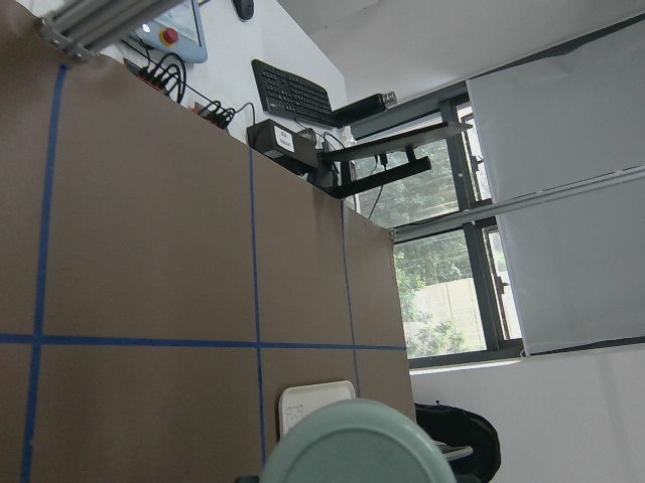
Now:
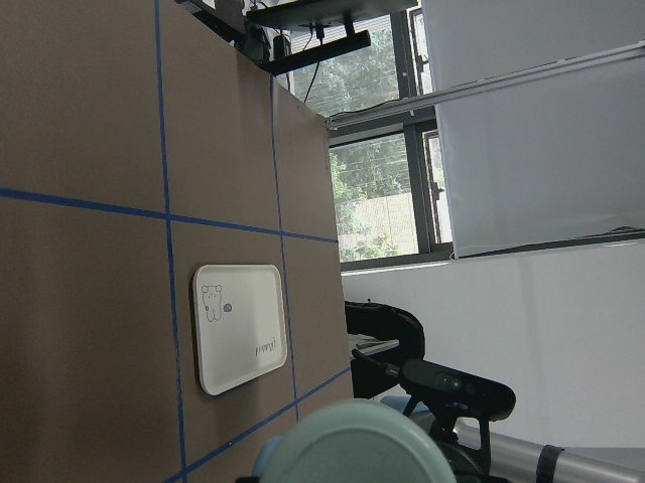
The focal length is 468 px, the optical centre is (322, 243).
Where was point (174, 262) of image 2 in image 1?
[263, 387]
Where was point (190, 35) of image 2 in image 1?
[276, 181]
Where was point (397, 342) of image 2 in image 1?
[470, 449]
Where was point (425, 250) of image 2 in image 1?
[493, 346]
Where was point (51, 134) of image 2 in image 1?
[172, 286]
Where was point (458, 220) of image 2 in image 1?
[526, 316]
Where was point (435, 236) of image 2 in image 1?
[503, 332]
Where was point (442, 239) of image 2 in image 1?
[511, 335]
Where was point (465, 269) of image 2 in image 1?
[538, 367]
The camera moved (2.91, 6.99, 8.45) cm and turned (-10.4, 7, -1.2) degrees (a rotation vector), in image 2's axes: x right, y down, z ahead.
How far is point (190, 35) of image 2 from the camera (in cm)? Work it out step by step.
In image 1: (276, 181)
Lens distortion: small
Corrected for the turn = (276, 181) rotated by (10.4, -7, 1.2) degrees = (216, 87)
Disparity in y = 87 − 35 = 52 px
Pixels from centre = 87 − 243 = -156 px
Depth = (focal length × move down − pixels from centre × move ahead) / disparity = (468 × 6.99 − (-156) × 8.45) / 52 = (3271.32 − (-1318.2)) / 52 = 4589.52 / 52 = 88.3 cm
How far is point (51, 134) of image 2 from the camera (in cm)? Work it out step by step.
In image 1: (172, 286)
Lens distortion: small
Corrected for the turn = (172, 286) rotated by (10.4, -7, 1.2) degrees = (106, 197)
Disparity in y = 197 − 134 = 63 px
Pixels from centre = 197 − 243 = -46 px
Depth = (focal length × move down − pixels from centre × move ahead) / disparity = (468 × 6.99 − (-46) × 8.45) / 63 = (3271.32 − (-388.7)) / 63 = 3660.02 / 63 = 58.1 cm
